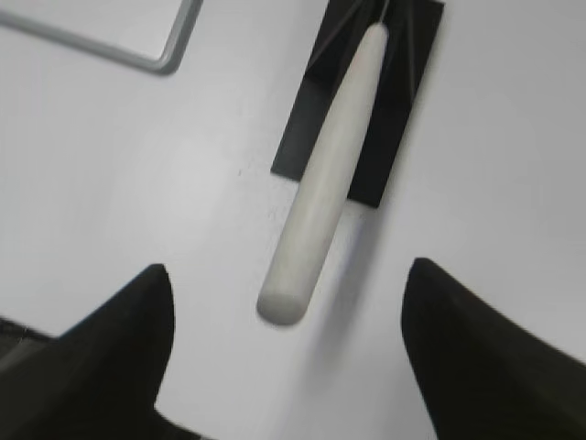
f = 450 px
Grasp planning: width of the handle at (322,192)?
1.8 centimetres.

